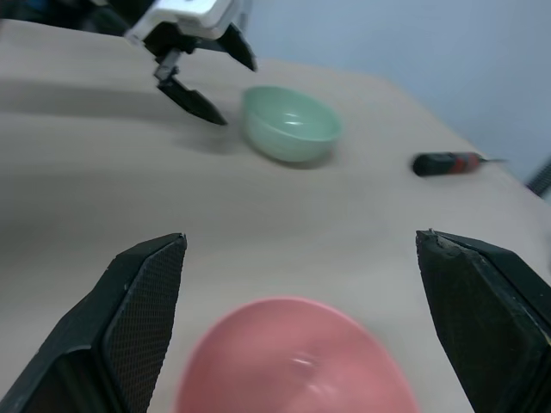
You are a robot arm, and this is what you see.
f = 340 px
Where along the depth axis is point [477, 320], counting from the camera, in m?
Approximately 0.07 m.

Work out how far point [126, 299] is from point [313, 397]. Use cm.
Best guess: 21 cm.

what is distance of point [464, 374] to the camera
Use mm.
The depth is 74 mm.

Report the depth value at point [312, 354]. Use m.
Estimated at 0.23 m.

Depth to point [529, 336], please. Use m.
Roughly 0.06 m from the viewpoint.

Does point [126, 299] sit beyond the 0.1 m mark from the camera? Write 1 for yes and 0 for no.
0

